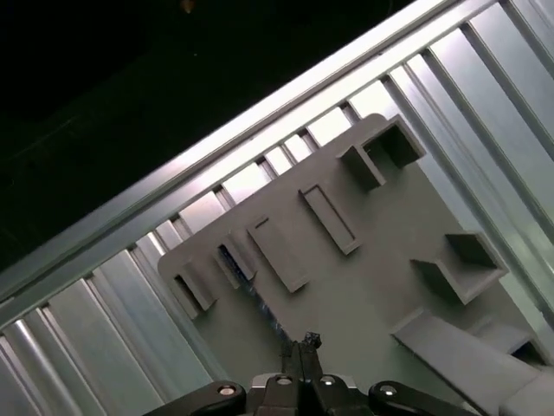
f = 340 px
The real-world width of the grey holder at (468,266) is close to 4.9 cm.
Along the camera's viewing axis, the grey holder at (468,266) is 24.8 cm out.
